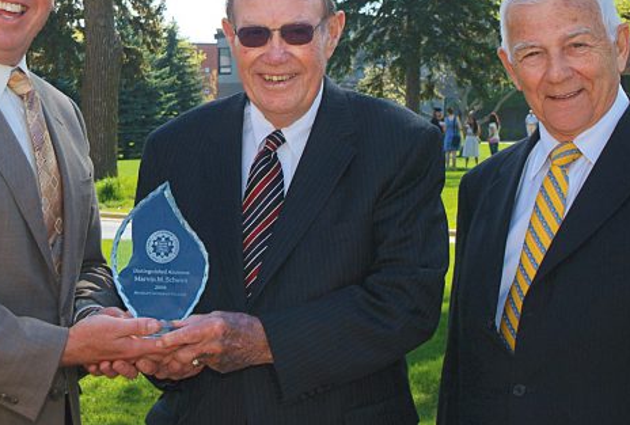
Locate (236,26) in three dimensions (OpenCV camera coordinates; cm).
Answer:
(-28, -67, 322)

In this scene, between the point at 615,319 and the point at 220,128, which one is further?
the point at 220,128

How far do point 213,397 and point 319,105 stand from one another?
1114 mm

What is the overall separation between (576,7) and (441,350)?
492 cm

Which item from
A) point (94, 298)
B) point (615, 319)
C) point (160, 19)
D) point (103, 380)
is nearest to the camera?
point (615, 319)

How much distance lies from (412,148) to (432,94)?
1412 inches

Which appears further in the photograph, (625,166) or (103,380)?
(103,380)

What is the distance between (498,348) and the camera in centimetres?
307

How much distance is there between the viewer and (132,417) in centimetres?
634

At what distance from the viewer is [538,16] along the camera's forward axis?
10.00 feet

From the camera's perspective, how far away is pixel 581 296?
2.82 metres

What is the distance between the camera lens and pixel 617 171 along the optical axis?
287cm

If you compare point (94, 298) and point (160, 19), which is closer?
point (94, 298)

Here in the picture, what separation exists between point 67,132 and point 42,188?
0.41 metres

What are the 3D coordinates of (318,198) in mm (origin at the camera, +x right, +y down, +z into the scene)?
(11, -46, 3054)

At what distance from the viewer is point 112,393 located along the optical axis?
690 cm

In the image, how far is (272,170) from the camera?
3.21m

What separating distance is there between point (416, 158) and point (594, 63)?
671mm

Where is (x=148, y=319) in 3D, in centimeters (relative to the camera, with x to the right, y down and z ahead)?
(-54, 35, 293)

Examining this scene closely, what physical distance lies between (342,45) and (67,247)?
3372 cm

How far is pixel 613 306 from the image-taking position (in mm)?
2777

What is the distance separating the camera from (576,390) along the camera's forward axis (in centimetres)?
282

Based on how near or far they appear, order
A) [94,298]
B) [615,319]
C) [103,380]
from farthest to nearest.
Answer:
[103,380] > [94,298] > [615,319]
